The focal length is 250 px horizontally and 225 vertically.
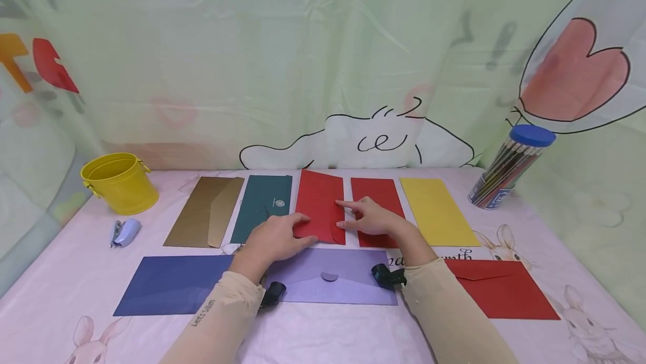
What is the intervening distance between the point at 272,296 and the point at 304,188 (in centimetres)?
27.4

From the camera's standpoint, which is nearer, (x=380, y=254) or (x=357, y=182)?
(x=380, y=254)

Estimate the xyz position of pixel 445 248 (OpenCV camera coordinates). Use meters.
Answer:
(0.239, 0.144, 0.500)

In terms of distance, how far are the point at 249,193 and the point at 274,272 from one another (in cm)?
22.4

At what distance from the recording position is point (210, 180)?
2.007 ft

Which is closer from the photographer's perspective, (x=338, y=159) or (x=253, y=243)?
(x=253, y=243)

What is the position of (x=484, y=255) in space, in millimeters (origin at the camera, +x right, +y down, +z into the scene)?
(310, 157, 494)

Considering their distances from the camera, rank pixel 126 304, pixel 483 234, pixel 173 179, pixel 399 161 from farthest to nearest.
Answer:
pixel 399 161, pixel 173 179, pixel 483 234, pixel 126 304

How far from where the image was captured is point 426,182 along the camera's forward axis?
0.656 metres

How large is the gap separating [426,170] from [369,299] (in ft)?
1.427

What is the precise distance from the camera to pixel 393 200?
59.5 centimetres

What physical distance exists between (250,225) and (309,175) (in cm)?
20.0

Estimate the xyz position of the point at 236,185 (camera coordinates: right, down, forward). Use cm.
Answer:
(-20.9, 0.9, 60.2)

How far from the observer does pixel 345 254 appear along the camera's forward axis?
1.566ft

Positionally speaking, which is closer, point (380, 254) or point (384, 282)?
point (384, 282)

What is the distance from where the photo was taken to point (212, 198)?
0.555m

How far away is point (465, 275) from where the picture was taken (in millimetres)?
447

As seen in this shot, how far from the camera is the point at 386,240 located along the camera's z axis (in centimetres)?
50.8

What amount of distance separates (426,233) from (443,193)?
0.154 m

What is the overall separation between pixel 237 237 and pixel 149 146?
325 millimetres

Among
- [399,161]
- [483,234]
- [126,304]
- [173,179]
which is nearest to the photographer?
[126,304]

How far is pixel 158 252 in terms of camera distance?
0.459 meters

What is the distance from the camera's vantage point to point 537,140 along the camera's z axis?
1.512 feet
